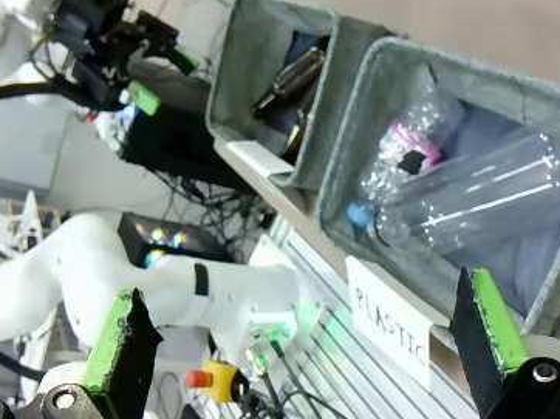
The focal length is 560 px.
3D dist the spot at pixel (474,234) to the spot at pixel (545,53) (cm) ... 19
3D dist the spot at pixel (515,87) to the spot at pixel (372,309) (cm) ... 25
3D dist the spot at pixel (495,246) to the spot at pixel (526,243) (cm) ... 3
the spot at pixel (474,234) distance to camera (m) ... 0.53
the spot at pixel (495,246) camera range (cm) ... 51
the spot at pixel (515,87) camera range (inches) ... 18
